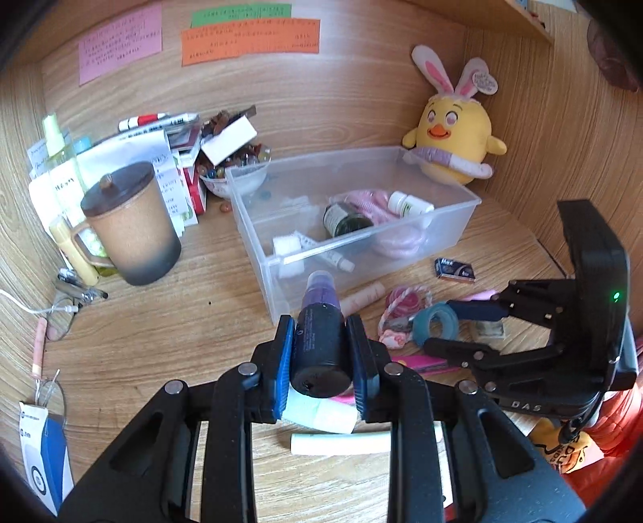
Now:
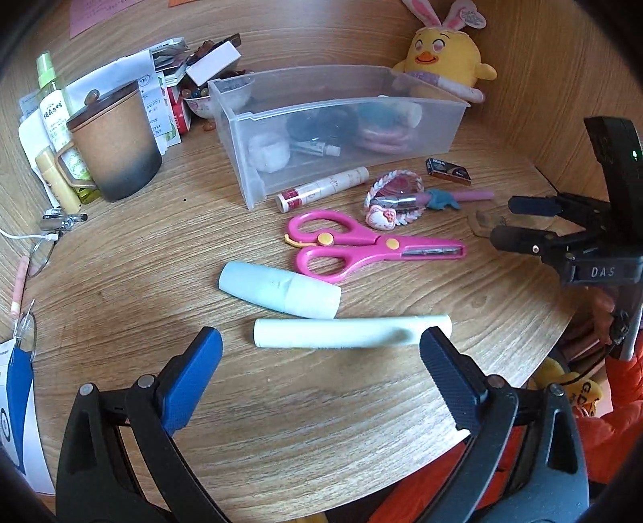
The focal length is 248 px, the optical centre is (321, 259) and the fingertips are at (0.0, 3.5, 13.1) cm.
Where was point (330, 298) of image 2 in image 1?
[349, 417]
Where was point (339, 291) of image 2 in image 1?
[356, 410]
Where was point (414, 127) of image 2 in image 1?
[425, 228]
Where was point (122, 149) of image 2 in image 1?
[143, 244]
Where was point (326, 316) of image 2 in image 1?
[345, 431]
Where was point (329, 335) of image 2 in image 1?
[347, 447]
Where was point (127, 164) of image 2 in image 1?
[148, 258]
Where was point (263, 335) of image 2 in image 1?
[298, 448]
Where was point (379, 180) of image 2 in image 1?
[393, 299]
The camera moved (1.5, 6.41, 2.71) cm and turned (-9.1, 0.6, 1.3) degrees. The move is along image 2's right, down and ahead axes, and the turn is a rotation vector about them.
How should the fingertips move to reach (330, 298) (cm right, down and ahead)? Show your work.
Same point in image 1: (349, 417)
Lens distortion: too large to triangulate
Estimated depth ~ 13.4 cm
Right of the camera = (x - centre x) * depth / focal length = (330 - 321) * 13.4 / 248 = 0.5 cm
Down from the camera = (y - centre y) * depth / focal length = (298 - 259) * 13.4 / 248 = 2.1 cm
Offset = (right, down, depth) - fingertips = (0.5, 2.1, 13.4) - (0.0, 3.5, 13.1) = (0.5, -1.4, 0.3) cm
Between the fingers? maybe
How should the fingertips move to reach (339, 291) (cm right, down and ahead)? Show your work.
Same point in image 1: (356, 410)
Lens distortion: too large to triangulate
Estimated depth ~ 13.7 cm
Right of the camera = (x - centre x) * depth / focal length = (339 - 321) * 13.7 / 248 = 1.0 cm
Down from the camera = (y - centre y) * depth / focal length = (291 - 259) * 13.7 / 248 = 1.8 cm
Offset = (right, down, depth) - fingertips = (1.0, 1.8, 13.7) - (0.0, 3.5, 13.1) = (1.0, -1.7, 0.6) cm
Between the fingers? maybe
